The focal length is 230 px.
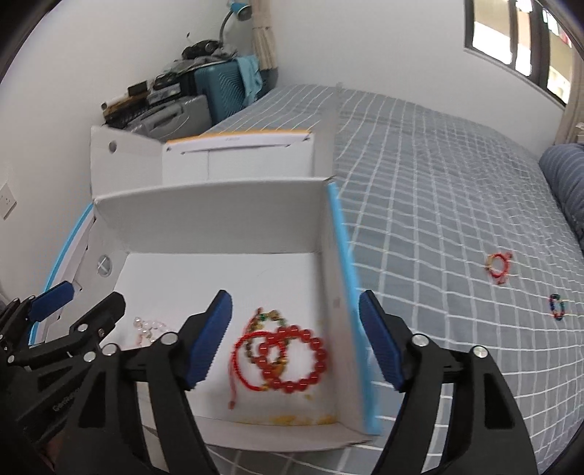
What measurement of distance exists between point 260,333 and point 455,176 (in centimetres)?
62.3

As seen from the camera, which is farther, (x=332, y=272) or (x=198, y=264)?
(x=198, y=264)

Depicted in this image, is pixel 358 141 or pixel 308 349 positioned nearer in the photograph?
pixel 308 349

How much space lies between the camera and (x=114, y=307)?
0.356 ft

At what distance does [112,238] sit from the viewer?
26.5 cm

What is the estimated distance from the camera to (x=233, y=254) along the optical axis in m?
0.309

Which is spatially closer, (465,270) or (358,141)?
(465,270)

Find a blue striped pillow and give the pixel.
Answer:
(564, 175)

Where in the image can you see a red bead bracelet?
(296,356)

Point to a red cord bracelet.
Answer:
(498, 269)

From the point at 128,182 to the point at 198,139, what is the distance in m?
0.184

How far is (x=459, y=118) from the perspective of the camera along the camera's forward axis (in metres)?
0.764

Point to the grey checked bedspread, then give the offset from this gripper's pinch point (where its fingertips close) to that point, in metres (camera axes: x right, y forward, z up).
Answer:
(438, 205), offset (0.295, 0.276, 0.106)

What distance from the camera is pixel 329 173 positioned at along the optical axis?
23.7 cm

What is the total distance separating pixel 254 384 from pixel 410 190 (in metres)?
0.453

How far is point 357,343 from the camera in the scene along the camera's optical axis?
12.5 centimetres

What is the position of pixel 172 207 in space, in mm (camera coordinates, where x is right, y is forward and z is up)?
(-155, 245, 37)

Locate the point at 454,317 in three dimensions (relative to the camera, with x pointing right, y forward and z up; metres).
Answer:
(0.207, 0.232, -0.105)

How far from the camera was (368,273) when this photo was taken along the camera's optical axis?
0.289 metres

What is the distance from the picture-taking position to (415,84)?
789 mm

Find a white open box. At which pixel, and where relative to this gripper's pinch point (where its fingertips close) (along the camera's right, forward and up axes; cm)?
(219, 219), offset (-9.7, 13.4, 5.9)

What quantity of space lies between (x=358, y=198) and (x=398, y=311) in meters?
0.232
